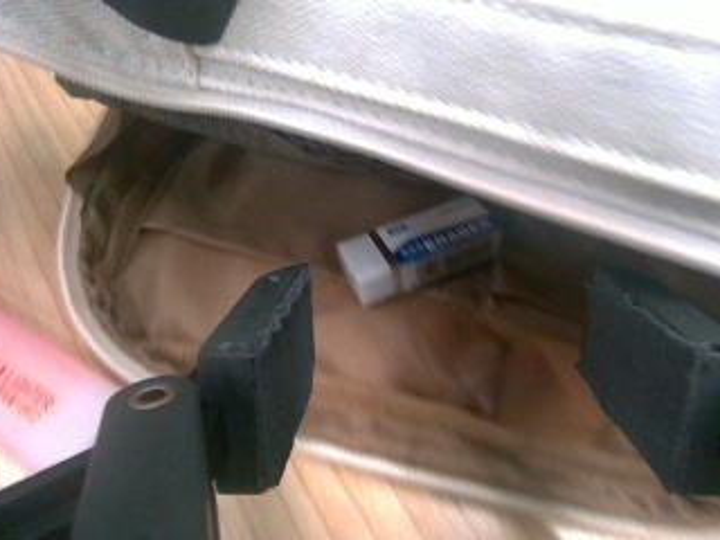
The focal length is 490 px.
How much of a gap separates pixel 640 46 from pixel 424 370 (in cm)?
9.4

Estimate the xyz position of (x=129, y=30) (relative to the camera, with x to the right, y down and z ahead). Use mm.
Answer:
(-41, -43, 91)

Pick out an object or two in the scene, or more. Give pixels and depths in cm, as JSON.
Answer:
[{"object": "blue sleeve", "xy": [419, 246], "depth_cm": 13.6}]

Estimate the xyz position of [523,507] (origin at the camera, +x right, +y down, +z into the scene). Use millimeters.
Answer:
(39, 57, 114)

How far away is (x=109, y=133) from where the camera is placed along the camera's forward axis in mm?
163

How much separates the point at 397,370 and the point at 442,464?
0.027 metres

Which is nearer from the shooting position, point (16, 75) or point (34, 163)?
point (34, 163)

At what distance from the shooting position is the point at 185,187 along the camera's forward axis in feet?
0.561

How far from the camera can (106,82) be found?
0.096 m

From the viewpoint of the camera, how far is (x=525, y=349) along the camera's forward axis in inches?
5.15

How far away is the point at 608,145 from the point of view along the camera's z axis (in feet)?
0.224

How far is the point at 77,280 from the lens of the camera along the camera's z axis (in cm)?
16.0

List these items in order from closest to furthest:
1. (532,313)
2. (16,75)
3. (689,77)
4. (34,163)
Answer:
1. (689,77)
2. (532,313)
3. (34,163)
4. (16,75)

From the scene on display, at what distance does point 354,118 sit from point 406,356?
0.074 m

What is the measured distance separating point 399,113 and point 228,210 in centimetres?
10.0

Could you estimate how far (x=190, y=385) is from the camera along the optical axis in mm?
68

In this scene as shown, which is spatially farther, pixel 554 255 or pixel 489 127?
pixel 554 255

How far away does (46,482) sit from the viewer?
6.4 cm
